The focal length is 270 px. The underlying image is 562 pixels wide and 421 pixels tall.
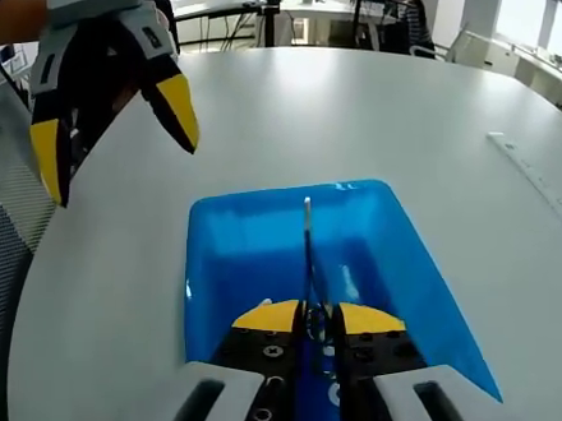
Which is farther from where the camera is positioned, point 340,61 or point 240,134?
point 340,61

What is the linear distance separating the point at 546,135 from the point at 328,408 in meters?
0.600

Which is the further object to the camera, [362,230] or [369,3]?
[369,3]

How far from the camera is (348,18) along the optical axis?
1.665 metres

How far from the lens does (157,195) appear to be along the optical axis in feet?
0.767

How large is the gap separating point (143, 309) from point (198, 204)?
85 mm

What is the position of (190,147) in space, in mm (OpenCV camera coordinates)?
(-52, -35, 145)

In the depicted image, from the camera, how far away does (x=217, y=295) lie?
16.2 centimetres

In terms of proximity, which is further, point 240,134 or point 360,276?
point 240,134

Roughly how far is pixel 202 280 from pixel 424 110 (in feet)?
1.297

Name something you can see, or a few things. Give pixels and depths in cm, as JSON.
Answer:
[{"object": "container", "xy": [243, 251], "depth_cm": 18.0}]

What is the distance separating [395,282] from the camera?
5.85 inches

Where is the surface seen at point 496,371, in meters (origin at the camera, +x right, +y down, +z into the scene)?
(0.131, 0.113, 0.110)

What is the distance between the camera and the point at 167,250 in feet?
0.632

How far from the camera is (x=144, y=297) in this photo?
0.164 m

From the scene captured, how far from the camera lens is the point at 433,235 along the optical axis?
194mm

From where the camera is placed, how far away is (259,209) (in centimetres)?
16.1

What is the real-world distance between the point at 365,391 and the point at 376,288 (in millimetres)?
115
